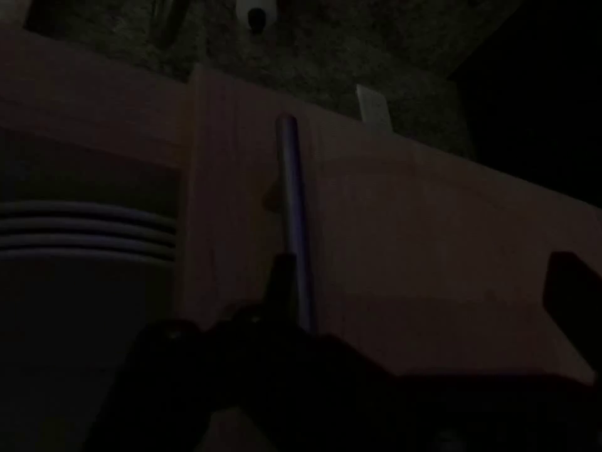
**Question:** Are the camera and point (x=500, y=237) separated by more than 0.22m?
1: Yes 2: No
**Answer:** 1: Yes

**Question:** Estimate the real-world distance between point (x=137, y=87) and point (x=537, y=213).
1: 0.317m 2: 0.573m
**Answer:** 1: 0.317m

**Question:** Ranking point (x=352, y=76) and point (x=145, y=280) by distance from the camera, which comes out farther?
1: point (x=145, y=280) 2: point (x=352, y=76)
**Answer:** 2: point (x=352, y=76)

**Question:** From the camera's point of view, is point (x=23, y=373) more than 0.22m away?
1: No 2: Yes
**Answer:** 2: Yes

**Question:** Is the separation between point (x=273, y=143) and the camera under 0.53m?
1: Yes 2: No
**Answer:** 1: Yes

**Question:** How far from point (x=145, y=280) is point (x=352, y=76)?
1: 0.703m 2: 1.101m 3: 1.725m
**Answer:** 1: 0.703m

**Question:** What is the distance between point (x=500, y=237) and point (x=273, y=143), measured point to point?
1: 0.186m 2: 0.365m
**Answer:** 1: 0.186m

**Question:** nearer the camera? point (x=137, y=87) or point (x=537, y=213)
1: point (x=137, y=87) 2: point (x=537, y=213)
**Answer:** 1: point (x=137, y=87)

